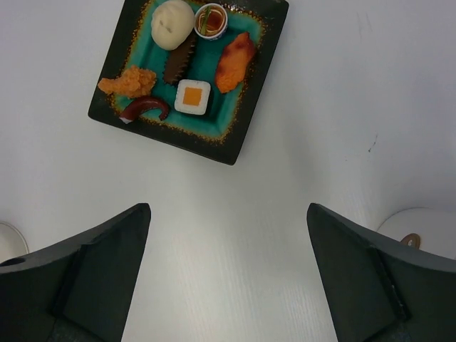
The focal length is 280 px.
Edge to edge, the food at pixel 238,53 spans 33 millimetres.
The longest side of the food at pixel 238,53 is approximately 77 millimetres.
